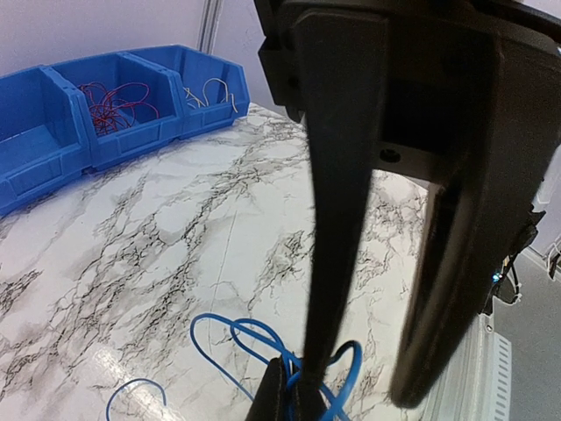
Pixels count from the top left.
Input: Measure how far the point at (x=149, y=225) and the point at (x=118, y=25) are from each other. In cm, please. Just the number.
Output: 46
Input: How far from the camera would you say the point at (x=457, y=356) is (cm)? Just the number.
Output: 28
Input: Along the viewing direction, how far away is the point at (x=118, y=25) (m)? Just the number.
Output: 0.45
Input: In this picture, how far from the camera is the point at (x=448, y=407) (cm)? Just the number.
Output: 23
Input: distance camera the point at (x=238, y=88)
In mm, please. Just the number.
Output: 500
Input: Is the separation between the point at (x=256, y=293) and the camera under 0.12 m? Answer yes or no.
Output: No
